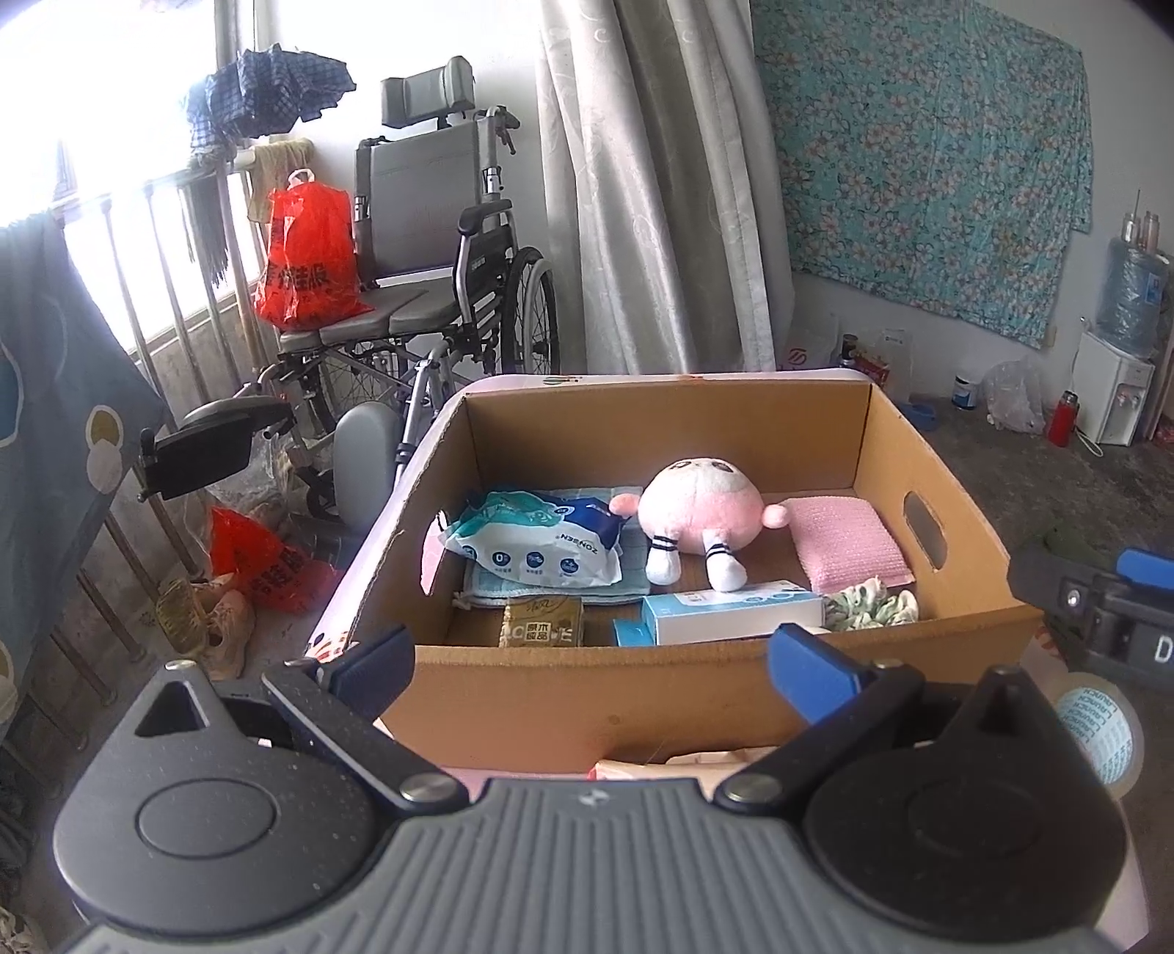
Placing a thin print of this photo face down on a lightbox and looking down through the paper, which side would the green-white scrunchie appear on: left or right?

left

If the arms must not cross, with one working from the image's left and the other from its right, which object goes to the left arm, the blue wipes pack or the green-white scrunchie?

the blue wipes pack

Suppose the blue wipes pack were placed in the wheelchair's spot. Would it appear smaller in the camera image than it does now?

yes

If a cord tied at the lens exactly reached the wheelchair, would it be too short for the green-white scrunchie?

no

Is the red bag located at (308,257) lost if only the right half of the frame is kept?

yes

